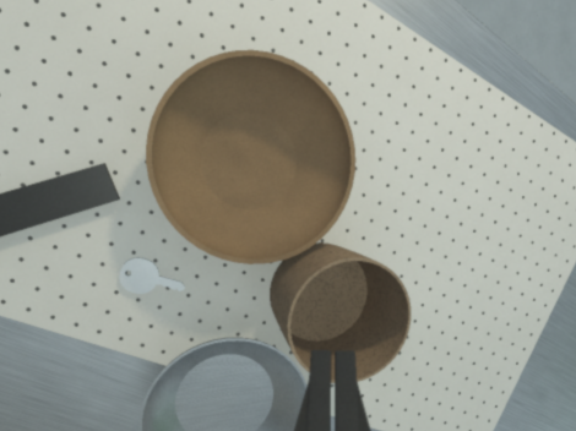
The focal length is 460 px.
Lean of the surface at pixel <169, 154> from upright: 45°
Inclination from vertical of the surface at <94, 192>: 90°
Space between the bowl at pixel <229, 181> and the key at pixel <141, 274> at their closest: 4.0 cm
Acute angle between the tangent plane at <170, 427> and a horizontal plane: 40°
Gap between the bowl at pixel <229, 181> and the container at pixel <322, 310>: 0.5 cm
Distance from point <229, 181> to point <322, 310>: 11.7 cm
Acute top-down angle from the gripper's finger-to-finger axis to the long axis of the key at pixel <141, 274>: 12°
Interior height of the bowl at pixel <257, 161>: 3.3 cm
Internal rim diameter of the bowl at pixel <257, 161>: 12.3 cm
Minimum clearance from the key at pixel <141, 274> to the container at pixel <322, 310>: 6.0 cm
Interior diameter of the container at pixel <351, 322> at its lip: 7.8 cm
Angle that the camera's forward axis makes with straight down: 14°
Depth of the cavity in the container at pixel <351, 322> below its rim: 6.5 cm
